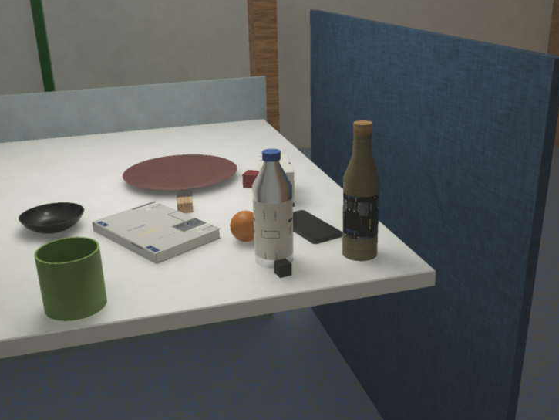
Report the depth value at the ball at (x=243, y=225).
About 3.6 feet from the camera.
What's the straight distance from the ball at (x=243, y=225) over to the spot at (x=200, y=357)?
3.6 feet
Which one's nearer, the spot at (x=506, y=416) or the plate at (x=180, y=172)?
The spot at (x=506, y=416), I think.
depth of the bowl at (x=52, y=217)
The bowl at (x=52, y=217) sits about 4.1 feet away.
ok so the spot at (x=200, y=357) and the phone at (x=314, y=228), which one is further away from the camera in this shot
The spot at (x=200, y=357) is the more distant one.
